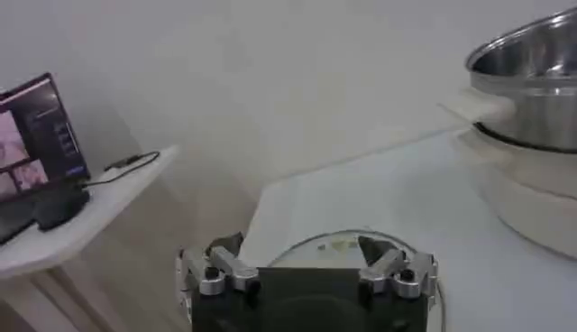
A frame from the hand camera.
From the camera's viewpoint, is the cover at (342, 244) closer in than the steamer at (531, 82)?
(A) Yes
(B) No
B
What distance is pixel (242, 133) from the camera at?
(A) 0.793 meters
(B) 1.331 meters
A
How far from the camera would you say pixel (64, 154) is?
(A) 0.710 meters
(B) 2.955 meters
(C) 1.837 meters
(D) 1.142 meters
A
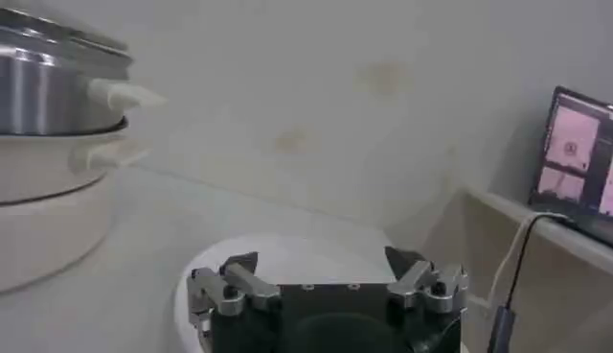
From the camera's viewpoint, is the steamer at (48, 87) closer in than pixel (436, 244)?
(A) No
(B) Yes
B
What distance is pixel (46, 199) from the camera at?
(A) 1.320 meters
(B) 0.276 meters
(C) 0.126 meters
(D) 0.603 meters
B
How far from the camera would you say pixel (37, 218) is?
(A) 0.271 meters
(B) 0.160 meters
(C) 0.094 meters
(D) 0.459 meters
A
